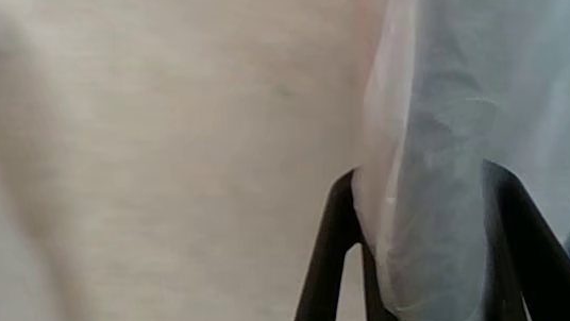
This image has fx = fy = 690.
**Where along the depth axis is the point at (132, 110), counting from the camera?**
364 mm

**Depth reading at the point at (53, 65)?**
362 mm

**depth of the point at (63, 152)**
363 mm

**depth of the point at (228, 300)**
370 mm

